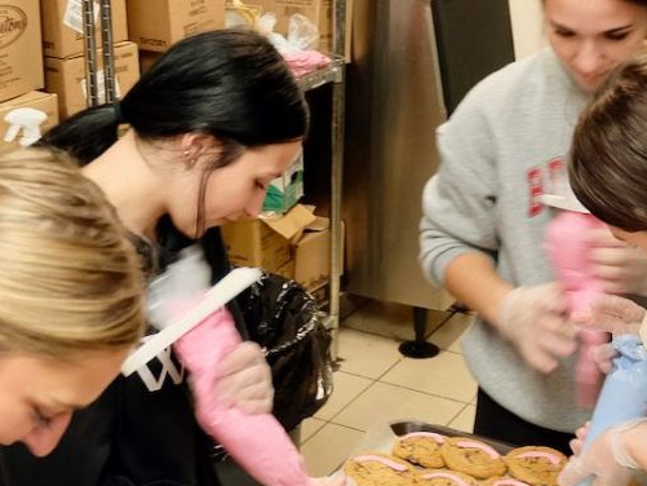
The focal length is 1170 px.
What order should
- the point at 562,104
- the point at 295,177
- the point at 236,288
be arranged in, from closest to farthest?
the point at 236,288, the point at 562,104, the point at 295,177

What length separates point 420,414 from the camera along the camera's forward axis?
13.1 feet

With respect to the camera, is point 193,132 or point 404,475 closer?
point 193,132

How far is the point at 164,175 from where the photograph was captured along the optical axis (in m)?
1.55

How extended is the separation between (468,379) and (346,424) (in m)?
0.59

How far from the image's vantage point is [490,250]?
2.02m

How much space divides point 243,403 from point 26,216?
54cm

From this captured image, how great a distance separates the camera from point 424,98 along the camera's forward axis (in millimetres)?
4248

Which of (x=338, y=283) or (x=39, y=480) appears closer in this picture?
(x=39, y=480)

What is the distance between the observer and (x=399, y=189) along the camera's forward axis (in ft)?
14.4

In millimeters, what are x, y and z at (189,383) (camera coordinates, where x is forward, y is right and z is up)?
(1536, -174, -183)

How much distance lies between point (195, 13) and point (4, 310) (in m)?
2.53

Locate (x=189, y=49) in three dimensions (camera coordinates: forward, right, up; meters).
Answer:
(1.56, -0.17, 0.25)

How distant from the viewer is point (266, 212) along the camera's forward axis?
156 inches

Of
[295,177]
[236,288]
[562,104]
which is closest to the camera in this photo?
[236,288]

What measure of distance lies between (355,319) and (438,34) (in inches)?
48.4

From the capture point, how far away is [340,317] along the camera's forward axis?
4779mm

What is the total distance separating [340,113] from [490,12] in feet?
2.90

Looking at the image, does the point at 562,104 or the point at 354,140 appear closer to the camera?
the point at 562,104

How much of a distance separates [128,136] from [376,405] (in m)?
2.59

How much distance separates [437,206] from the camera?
2028 millimetres

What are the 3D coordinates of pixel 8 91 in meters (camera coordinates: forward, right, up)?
(2.96, -0.77, 0.37)

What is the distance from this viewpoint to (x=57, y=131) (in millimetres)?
1720
